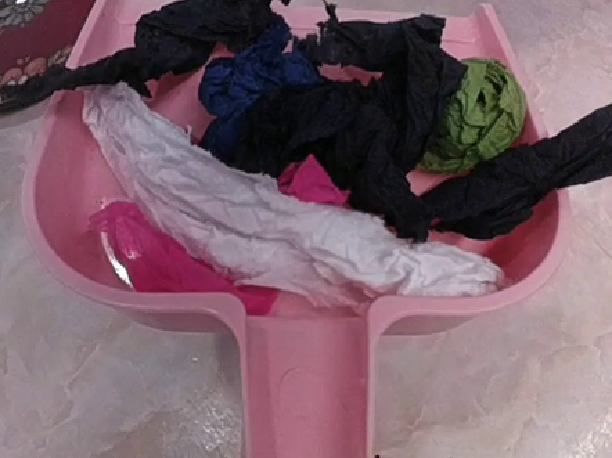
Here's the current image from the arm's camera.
**Question:** Is the distance from the camera to point (449,417) smaller than the distance from the camera to point (608,216)? (Y/N)
**Answer:** Y

**Question:** Is the distance from the camera to point (4,294) smaller than the distance from the camera to point (582,24)? (Y/N)
**Answer:** Y

**Question:** Is the distance from the camera to point (186,343) smaller than the distance from the camera to point (97,285)? (Y/N)
**Answer:** N

**Question:** How far do you reckon point (449,417) is from point (608,216)?
**Answer:** 14.5 cm

**Question:** Using depth, how far is point (186,343) from point (4,294)?
**Answer:** 10.8 cm

**Question:** the depth at point (42,198)?
**Answer:** 10.7 cm

